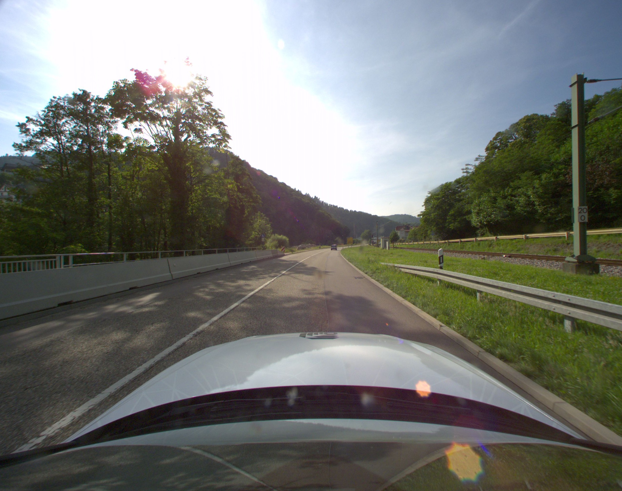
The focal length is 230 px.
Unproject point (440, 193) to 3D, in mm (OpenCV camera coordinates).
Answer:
(25930, -10318, 48190)

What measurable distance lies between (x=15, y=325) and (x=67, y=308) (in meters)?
1.04

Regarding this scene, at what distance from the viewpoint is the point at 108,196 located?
1945 cm

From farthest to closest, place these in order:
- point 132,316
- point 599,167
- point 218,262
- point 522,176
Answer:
point 522,176 > point 599,167 > point 218,262 > point 132,316

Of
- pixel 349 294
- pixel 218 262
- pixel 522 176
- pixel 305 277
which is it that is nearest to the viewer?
pixel 349 294

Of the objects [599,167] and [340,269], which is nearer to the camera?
[340,269]

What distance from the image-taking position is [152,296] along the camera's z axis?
7298 mm

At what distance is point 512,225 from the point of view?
2799 centimetres

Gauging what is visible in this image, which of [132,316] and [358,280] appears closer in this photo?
[132,316]

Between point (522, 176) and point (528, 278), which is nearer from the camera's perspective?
point (528, 278)

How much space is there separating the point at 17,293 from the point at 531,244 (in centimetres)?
2951

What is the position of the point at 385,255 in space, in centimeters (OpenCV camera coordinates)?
(735, 117, 2440)

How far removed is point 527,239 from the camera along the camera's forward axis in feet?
69.8

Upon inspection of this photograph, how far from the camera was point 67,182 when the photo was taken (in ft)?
46.5

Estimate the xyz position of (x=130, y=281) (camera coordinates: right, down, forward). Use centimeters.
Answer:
(-615, 121, 775)

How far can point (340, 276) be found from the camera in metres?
11.4

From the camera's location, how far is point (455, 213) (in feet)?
145

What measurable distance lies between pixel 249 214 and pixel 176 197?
11.0 metres

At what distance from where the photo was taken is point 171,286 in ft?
29.7

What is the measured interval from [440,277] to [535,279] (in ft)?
11.5

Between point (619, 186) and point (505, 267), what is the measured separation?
886 inches

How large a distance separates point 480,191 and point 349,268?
28.3 meters

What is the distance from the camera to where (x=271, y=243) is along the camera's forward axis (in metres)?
49.3
